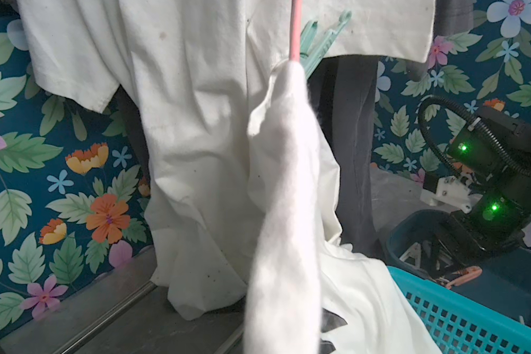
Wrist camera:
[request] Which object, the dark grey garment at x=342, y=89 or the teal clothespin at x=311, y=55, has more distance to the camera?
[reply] The dark grey garment
